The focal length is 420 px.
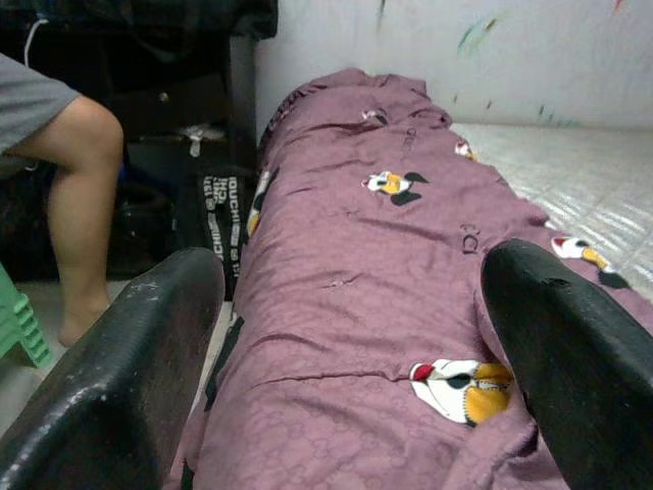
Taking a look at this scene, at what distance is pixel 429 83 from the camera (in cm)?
135.5

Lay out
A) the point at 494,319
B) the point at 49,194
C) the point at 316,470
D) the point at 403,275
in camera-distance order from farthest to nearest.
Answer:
the point at 49,194 → the point at 403,275 → the point at 316,470 → the point at 494,319

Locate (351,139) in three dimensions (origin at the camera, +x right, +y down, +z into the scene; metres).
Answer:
(0.052, -0.250, 0.991)

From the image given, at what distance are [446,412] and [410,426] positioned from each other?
0.03 m

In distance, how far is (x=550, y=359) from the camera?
7.4 cm

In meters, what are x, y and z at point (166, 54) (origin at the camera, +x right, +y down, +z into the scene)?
(-0.368, -0.428, 0.935)

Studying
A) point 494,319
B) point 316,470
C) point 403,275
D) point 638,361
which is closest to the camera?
point 638,361

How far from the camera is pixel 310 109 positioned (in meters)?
1.12

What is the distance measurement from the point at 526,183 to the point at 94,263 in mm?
903

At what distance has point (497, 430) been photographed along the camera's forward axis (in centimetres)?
23.4

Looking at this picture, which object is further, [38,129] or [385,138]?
[385,138]

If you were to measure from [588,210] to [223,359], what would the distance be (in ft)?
2.21

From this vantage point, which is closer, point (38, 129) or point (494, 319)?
point (494, 319)

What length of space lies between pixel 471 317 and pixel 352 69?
3.552 ft

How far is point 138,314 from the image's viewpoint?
0.07 metres

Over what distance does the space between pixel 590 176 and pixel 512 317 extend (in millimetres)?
1014

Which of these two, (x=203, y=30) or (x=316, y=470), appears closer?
(x=316, y=470)

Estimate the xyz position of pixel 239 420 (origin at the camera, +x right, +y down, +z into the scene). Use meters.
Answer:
(-0.072, 0.141, 0.331)

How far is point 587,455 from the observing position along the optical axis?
0.07 m

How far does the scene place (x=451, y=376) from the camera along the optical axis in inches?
13.41

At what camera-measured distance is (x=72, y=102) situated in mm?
730

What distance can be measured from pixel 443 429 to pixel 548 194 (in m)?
0.66

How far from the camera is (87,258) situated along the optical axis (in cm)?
82.7
